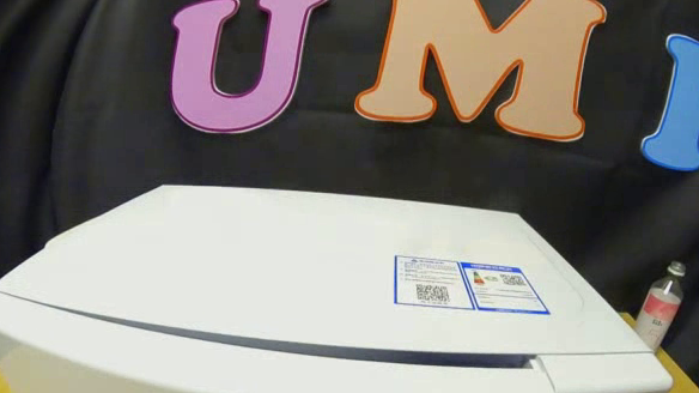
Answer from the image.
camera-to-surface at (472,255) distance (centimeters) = 23.7
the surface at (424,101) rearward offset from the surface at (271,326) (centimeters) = 39.5
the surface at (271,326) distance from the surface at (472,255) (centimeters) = 14.4
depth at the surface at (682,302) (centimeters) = 50.8
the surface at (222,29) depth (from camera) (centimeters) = 61.0
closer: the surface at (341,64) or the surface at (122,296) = surface at (122,296)
